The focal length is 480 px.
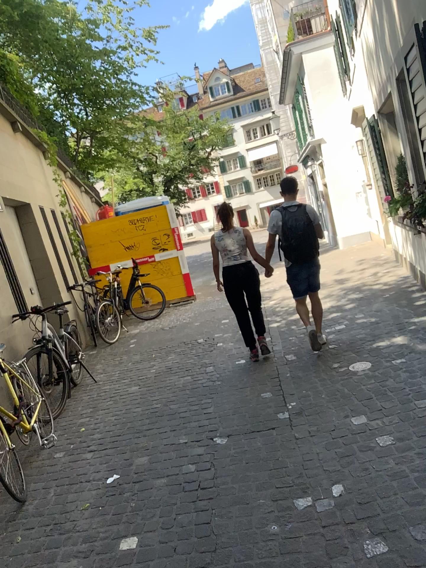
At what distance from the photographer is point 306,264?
469 cm

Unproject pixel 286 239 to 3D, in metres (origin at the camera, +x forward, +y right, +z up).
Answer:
(4.55, 0.69, 0.41)

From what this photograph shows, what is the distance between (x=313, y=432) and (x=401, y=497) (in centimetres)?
92

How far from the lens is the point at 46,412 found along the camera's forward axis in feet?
14.8

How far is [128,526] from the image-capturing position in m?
2.52

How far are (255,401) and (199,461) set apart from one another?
963 mm

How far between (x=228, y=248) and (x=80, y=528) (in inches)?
116

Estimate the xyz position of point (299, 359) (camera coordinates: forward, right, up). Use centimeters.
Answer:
(468, 84, -76)

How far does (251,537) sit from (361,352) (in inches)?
98.1

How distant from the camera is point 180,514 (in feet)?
8.30

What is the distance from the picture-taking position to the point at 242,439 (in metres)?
3.29

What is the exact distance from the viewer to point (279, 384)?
13.8ft

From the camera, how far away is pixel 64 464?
348 cm

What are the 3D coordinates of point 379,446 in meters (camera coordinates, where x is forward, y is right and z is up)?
(2.76, 0.96, -0.95)

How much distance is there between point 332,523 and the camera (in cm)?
223

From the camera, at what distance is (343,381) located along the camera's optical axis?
386 centimetres
